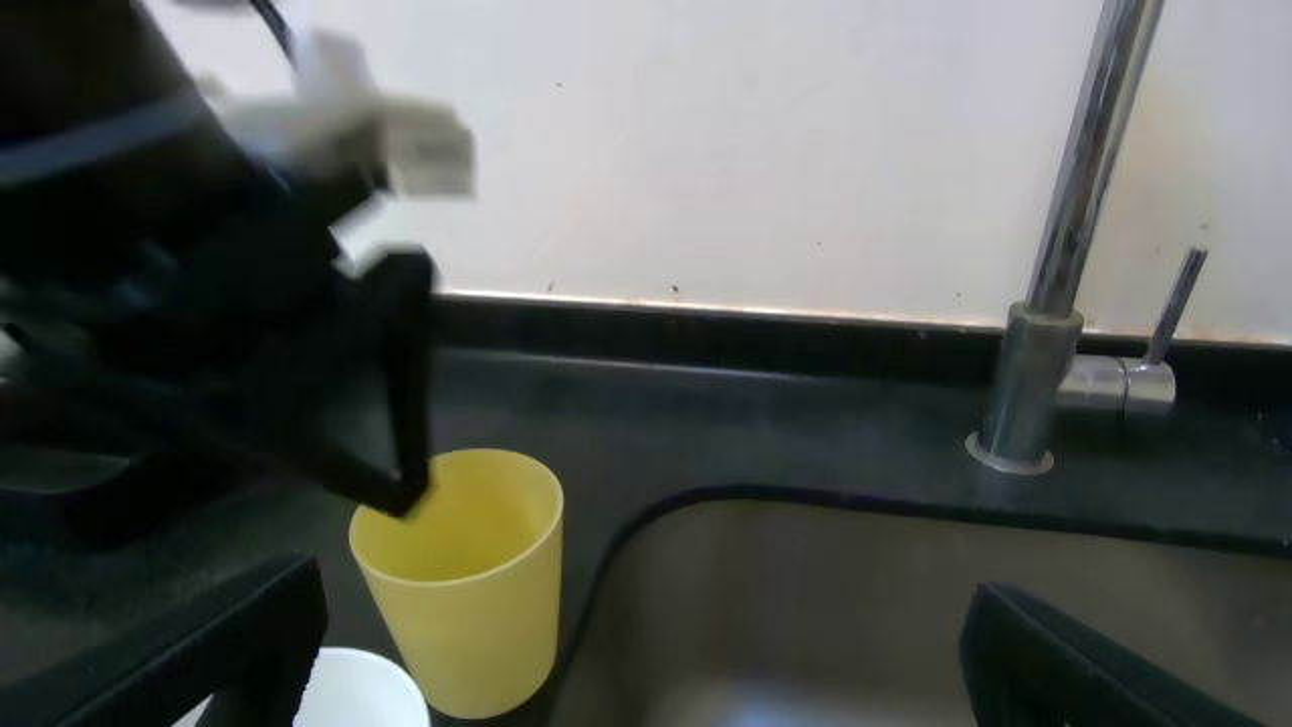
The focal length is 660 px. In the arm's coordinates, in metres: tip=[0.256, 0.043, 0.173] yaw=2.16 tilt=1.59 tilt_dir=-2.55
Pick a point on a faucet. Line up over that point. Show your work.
Faucet: pixel (1060, 223)
Where the gripper would land: below the picture
Offset right in the picture ≈ 0.203 m
Offset up in the picture ≈ 0.260 m
Picture right, in the arm's axes = (cos(yaw), sin(yaw)) = (cos(2.16), sin(2.16)) = (-0.556, 0.831)
Picture up, in the arm's axes = (-sin(yaw), cos(yaw)) = (-0.831, -0.556)
Move = offset right × picture right + offset up × picture up = 0.203 × (-0.556, 0.831) + 0.260 × (-0.831, -0.556) = (-0.329, 0.024) m
New position = tip + move = (0.256, 0.043) + (-0.329, 0.024) = (-0.073, 0.067) m
Distance to move = √((-0.329)² + 0.024²) = 0.330 m
Lined up already (within 0.02 m)? 0.330 ≥ 0.02, so no
